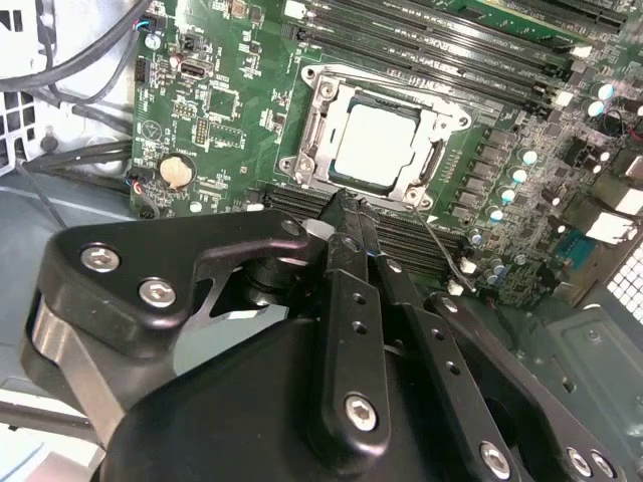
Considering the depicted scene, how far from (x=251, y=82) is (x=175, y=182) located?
0.262 ft

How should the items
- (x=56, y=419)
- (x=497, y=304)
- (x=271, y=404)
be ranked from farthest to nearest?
(x=497, y=304)
(x=56, y=419)
(x=271, y=404)

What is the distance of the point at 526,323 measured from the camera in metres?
0.277

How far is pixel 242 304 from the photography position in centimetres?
10.6

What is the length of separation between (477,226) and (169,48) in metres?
0.219

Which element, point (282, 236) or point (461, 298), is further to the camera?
point (461, 298)

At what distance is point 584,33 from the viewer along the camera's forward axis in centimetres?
20.9

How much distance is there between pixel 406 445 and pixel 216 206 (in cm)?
22.5

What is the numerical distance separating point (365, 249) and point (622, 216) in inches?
7.73

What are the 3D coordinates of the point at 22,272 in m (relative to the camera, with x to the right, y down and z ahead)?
(-0.154, 0.017, 0.204)

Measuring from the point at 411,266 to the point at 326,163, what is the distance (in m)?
0.100

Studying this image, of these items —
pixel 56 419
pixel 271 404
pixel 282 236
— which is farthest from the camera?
pixel 56 419

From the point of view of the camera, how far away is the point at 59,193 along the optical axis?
26.5 centimetres

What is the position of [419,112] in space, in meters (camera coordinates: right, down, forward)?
(0.057, -0.072, 0.227)

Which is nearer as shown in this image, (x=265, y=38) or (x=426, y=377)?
(x=426, y=377)

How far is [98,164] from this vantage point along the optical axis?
0.270m

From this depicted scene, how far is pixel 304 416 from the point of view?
65 mm

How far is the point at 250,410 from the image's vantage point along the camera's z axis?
6.2 centimetres

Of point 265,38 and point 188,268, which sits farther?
point 265,38

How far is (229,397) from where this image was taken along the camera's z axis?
63mm

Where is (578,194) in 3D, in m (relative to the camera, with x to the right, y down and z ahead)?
(0.166, -0.029, 0.253)

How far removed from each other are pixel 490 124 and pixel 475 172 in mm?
29

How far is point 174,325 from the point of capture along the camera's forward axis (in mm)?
67
